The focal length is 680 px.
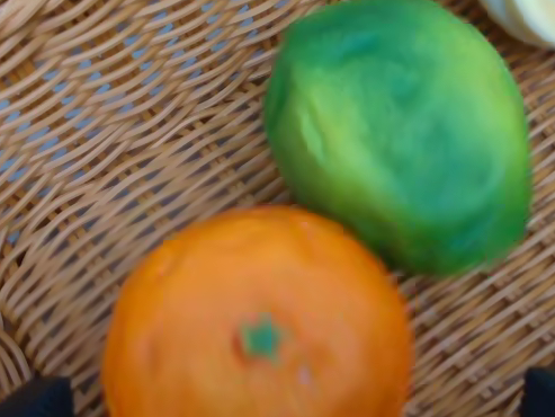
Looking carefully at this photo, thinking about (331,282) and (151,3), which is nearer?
(331,282)

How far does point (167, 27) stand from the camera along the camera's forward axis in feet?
0.66

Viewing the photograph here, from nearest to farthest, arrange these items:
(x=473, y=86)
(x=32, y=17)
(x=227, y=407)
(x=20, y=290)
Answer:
(x=227, y=407), (x=473, y=86), (x=32, y=17), (x=20, y=290)

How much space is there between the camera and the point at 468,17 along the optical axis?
0.24 m

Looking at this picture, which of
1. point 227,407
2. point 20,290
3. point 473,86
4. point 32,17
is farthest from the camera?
point 20,290

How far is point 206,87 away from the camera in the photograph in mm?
219

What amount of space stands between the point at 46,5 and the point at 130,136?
0.05 meters

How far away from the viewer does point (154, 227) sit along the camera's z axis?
0.21 metres

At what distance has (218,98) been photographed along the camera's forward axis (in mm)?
222

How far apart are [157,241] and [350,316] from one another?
8.7 centimetres

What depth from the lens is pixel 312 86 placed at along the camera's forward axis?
157mm

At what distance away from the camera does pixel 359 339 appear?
13.4 centimetres

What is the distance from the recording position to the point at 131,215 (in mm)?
208

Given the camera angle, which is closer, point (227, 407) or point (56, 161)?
point (227, 407)

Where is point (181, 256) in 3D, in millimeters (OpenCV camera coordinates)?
(-20, 10, 143)

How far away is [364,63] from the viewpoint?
0.15 m

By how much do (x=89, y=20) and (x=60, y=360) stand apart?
9.3 cm

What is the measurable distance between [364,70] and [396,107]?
1.2cm

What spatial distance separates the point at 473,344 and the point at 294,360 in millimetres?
85

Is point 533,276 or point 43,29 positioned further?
point 533,276

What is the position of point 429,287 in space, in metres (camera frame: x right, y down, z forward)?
(0.045, 0.024, 0.202)

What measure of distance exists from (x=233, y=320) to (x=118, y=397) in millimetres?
28

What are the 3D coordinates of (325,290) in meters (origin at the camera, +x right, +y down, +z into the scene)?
(0.010, 0.016, 0.137)
